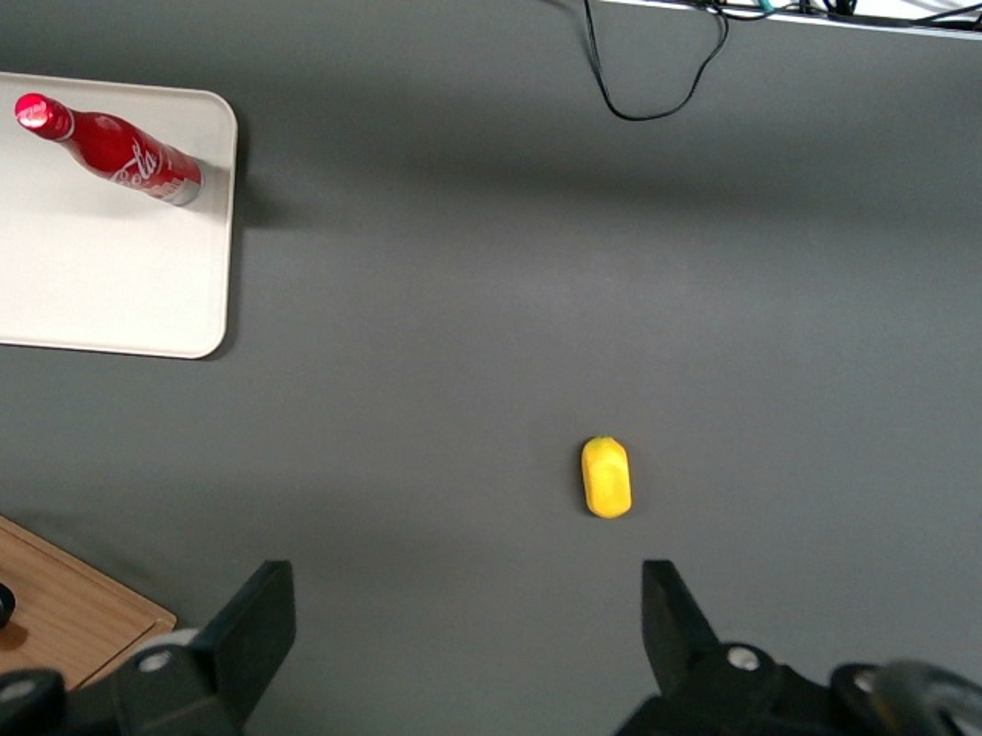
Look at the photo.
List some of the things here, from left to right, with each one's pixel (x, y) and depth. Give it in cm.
1. brown wooden box: [69, 617], 54.1 cm
2. white tray: [88, 262], 59.7 cm
3. red bottle: [111, 147], 46.4 cm
4. yellow block: [605, 466], 57.6 cm

